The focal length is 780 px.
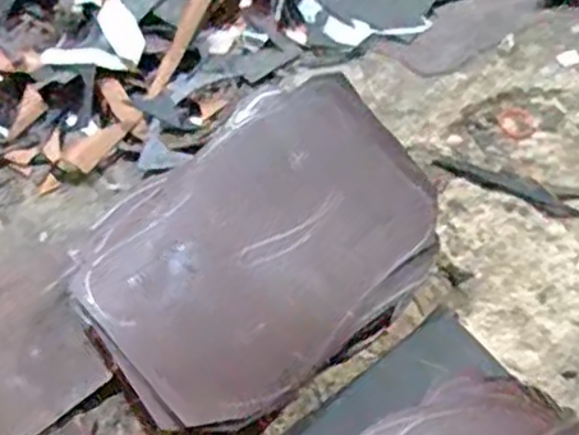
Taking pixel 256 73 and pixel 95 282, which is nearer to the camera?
pixel 95 282

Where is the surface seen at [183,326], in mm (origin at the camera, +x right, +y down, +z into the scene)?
(-76, 78, 547)

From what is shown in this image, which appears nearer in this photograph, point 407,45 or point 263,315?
point 263,315

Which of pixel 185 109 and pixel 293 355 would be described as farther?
pixel 185 109

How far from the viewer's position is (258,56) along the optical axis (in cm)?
75.5

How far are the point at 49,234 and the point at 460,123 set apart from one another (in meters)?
0.366

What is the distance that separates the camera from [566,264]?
64.8 centimetres

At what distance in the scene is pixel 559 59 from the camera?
727 mm

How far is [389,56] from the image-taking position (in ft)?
2.396

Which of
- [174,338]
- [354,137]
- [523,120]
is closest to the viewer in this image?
[174,338]

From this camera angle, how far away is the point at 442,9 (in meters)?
0.758

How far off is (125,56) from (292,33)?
0.535 feet

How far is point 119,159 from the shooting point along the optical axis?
2.284 ft

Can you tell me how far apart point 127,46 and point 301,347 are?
371 mm

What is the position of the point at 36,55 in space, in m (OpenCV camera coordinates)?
(-0.252, -0.162, 0.765)

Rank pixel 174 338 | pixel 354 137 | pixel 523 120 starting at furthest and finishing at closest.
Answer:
pixel 523 120
pixel 354 137
pixel 174 338

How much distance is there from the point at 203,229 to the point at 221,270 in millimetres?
35

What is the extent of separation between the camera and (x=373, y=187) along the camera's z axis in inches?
23.64

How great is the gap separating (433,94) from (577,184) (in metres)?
0.142

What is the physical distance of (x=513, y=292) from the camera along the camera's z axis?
63.7 centimetres

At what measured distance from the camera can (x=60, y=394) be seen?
55.7 cm

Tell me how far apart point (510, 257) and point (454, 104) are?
0.477ft

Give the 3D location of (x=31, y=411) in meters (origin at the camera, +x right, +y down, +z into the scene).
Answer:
(-0.190, 0.142, 0.550)
